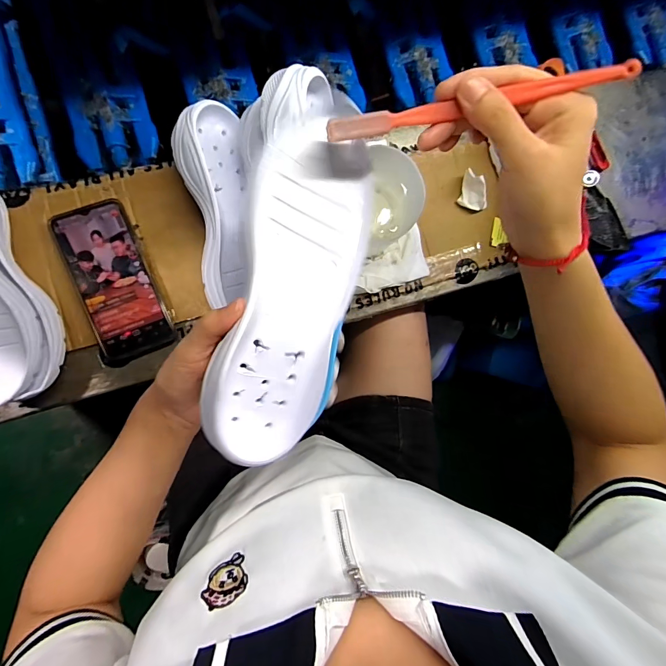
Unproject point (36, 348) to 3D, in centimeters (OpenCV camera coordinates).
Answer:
(-29.4, 1.5, 36.2)

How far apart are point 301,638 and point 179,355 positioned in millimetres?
177

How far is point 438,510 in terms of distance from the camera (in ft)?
0.893

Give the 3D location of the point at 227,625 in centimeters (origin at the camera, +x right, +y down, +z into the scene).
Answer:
(-6.2, 17.1, 21.4)

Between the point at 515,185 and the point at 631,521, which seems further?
the point at 631,521

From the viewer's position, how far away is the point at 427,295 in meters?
0.480

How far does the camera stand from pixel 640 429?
302mm

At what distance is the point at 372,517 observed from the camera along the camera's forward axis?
0.278 meters

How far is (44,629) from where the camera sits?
0.261 meters

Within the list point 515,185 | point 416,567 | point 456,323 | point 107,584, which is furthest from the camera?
point 456,323

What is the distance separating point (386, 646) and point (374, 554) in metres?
0.062

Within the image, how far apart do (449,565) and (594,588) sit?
83mm

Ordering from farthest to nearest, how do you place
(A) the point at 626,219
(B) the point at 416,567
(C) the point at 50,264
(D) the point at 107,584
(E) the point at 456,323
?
1. (E) the point at 456,323
2. (A) the point at 626,219
3. (C) the point at 50,264
4. (D) the point at 107,584
5. (B) the point at 416,567

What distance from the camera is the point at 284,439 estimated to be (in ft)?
0.859

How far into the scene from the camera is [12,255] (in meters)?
0.378

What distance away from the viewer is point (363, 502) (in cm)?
28.5

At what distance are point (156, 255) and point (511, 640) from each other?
0.451 metres

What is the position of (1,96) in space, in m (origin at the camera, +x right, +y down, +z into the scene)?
(-0.393, -0.280, 0.434)

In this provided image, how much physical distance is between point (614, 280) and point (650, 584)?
0.739 meters

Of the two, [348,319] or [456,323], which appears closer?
[348,319]

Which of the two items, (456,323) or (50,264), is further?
(456,323)

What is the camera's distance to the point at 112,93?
0.442 meters

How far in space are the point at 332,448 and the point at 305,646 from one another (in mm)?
263
